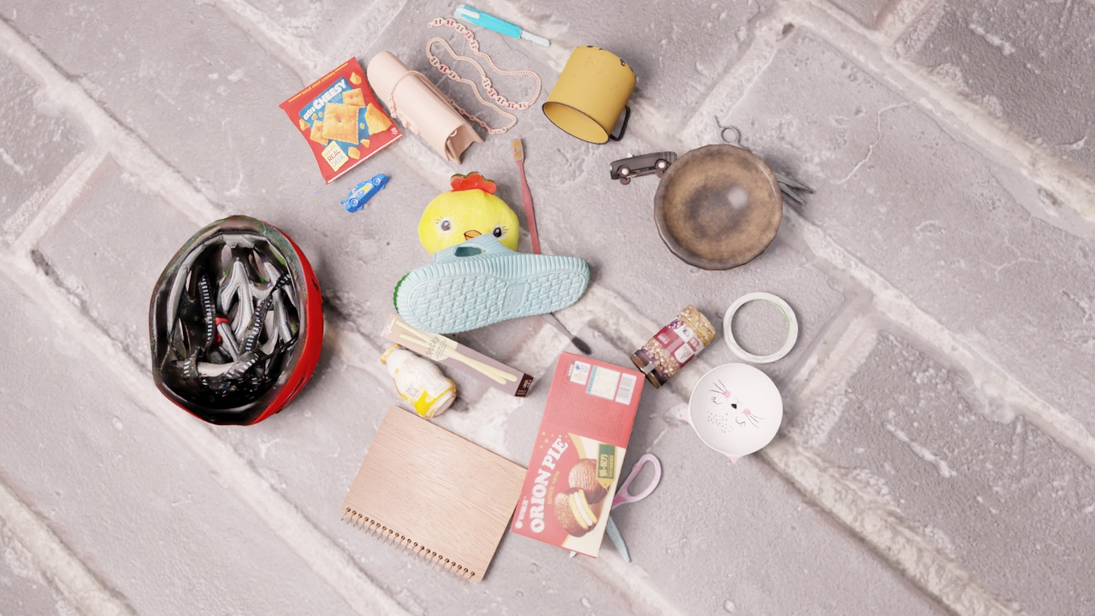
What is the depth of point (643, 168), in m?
1.042
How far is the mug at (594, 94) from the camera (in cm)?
105.9
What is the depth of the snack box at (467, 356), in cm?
102.3
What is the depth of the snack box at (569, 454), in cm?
99.7
